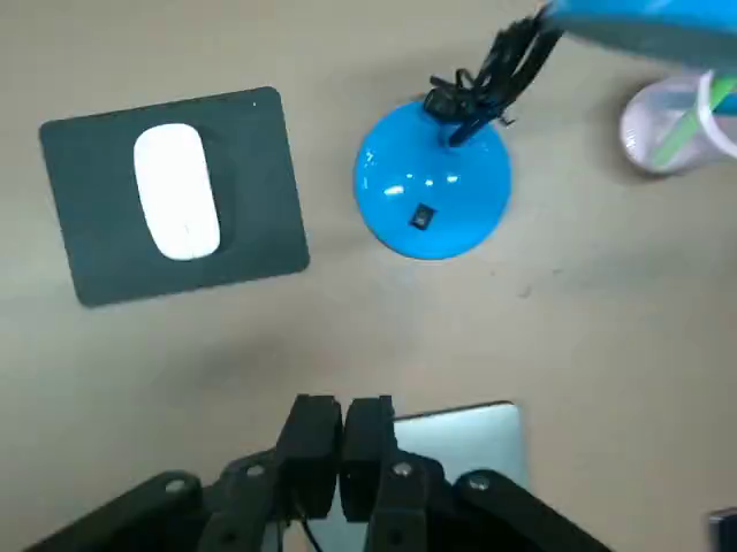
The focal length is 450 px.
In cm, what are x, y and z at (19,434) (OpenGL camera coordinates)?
(-31.6, -13.8, -39.6)

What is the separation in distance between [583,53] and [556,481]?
1.297 feet

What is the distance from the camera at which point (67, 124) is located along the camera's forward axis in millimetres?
373

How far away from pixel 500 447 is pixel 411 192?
0.250 m

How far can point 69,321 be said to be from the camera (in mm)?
389

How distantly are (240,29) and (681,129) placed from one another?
36.5 cm

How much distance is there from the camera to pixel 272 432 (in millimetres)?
406

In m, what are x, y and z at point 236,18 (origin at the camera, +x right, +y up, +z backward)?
(-0.114, 0.221, -0.372)

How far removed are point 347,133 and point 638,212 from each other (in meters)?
0.274

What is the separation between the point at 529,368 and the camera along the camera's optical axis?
41.3 centimetres

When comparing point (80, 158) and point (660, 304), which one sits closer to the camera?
point (80, 158)

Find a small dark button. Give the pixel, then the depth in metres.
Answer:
[422, 216], 0.358 metres

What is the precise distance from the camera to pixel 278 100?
0.380 meters

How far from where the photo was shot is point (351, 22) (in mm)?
377

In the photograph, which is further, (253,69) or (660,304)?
(660,304)

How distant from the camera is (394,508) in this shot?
0.269 feet

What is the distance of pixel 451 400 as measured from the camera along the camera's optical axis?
0.412 m
